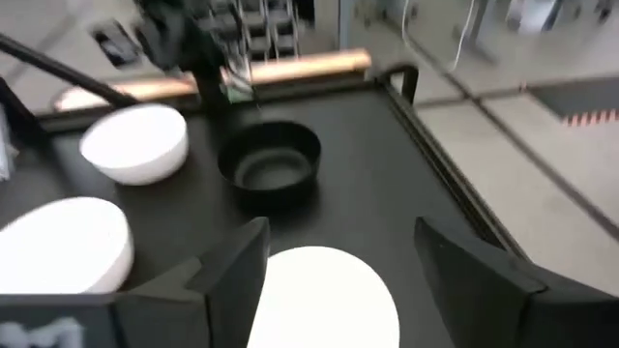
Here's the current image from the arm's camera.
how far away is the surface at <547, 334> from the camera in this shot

Around 5.4 centimeters.

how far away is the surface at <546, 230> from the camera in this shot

Around 124.3 centimeters.

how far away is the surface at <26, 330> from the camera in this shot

Around 3.7 centimeters.

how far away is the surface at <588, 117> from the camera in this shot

Around 168.9 centimeters.

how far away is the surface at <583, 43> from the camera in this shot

Around 224.3 centimeters.

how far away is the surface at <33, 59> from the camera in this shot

Around 51.8 centimeters.

